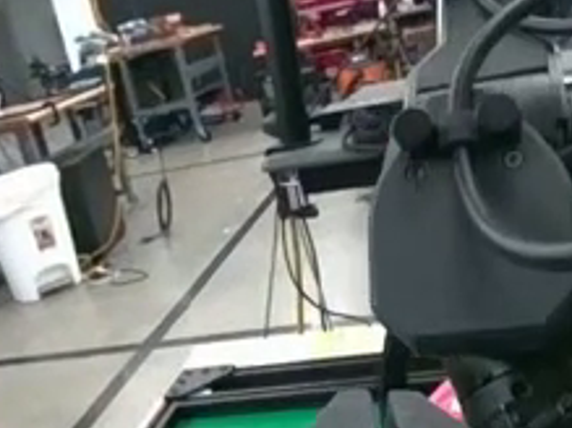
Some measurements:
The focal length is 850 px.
Input: Which object has the greater depth, the spot at pixel (212, 87) or the spot at pixel (77, 210)?
Output: The more distant is the spot at pixel (212, 87).
Input: How far does the camera sit from the spot at pixel (158, 288)? Round it.
Output: About 4.0 meters from the camera.
Input: Farther one, the spot at pixel (95, 343) or the spot at pixel (71, 270)?
Output: I think the spot at pixel (71, 270).
Input: Distance of the spot at pixel (427, 309) from camera < 0.3 meters? Yes or no?
Output: Yes.
Input: Can you measure the spot at pixel (212, 87) to the spot at pixel (427, 309)? Round it.
Output: The distance is about 5.7 meters.
